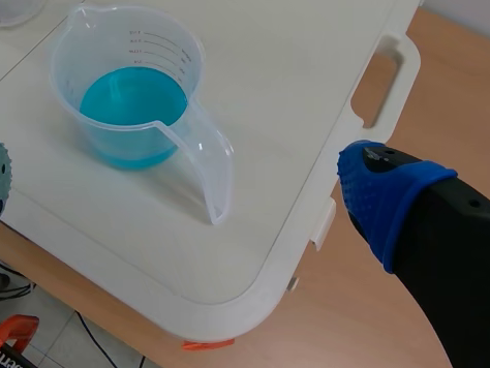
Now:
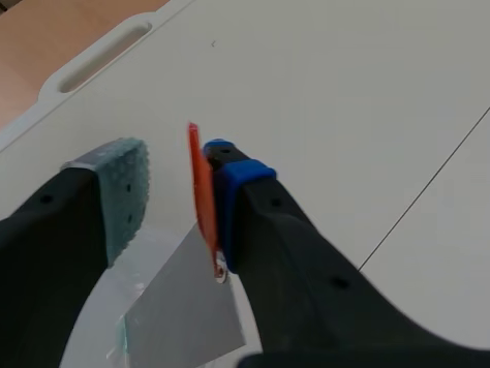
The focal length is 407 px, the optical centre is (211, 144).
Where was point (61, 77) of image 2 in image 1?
out of view
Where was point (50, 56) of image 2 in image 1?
out of view
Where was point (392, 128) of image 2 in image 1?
out of view
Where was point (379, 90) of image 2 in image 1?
out of view
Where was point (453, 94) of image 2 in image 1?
out of view
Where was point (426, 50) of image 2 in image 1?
out of view
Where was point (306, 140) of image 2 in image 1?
out of view
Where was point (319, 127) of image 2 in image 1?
out of view
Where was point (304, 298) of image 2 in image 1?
on the gripper
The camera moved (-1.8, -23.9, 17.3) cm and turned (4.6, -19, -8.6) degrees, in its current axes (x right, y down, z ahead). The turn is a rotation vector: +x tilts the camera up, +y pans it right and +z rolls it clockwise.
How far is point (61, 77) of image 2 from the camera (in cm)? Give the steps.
Match in image 1: out of view, so can't triangulate
Depth ≈ 36.3 cm
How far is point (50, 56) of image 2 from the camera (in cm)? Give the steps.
Match in image 1: out of view, so can't triangulate
Depth ≈ 68.3 cm
